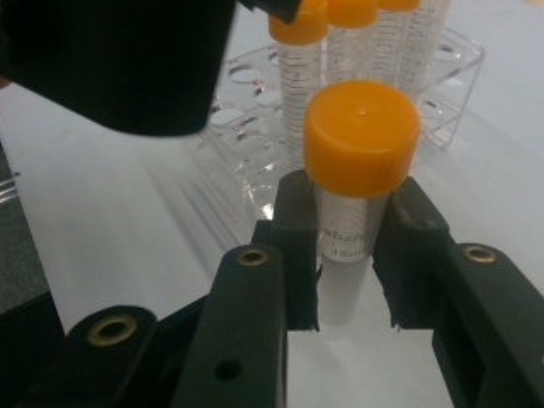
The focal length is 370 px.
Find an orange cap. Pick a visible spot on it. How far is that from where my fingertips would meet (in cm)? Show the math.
Where the fingertips would meet: at (346, 225), depth ≈ 11.2 cm
Orange cap: at (361, 116), depth ≈ 5.8 cm
Ahead = object depth - fingertip depth = 5.8 - 11.2 = -5.4 cm
Right of the fingertips ≈ -0.2 cm
Down from the fingertips ≈ -2.0 cm
Distance = sqrt(ahead^2 + right^2 + down^2) = sqrt((-5.4)^2 + (-0.2)^2 + (-2.0)^2) = 5.8 cm
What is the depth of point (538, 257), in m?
0.20
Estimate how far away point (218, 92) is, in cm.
17.9
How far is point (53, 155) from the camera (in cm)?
24.9
